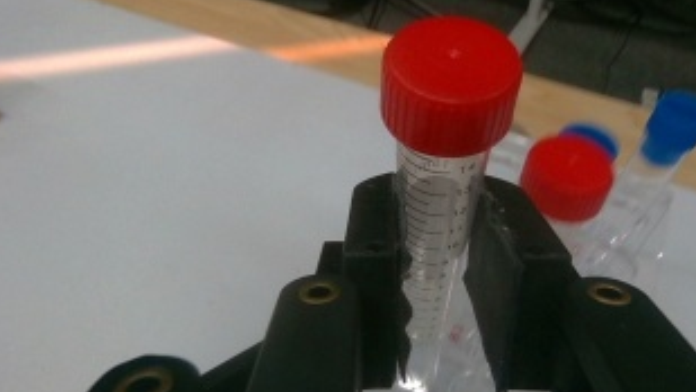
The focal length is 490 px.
Operator: If you extend the line from the blue cap located at (x=681, y=122) through the red cap located at (x=451, y=70) beyond the red cap located at (x=451, y=70), does it keep heading right or left horizontally?
Robot: Left
Operator: If a sonar at the camera pinged, whose echo would come back first, the red cap located at (x=451, y=70) or the blue cap located at (x=681, y=122)?
Robot: The red cap
Operator: Hauling the red cap located at (x=451, y=70) over to the blue cap located at (x=681, y=122), which side of the red cap located at (x=451, y=70) is the leading side, right or left?
Robot: Right
Operator: Is `depth(the red cap located at (x=451, y=70)) - depth(the blue cap located at (x=681, y=122))` negative or positive?
Robot: Negative
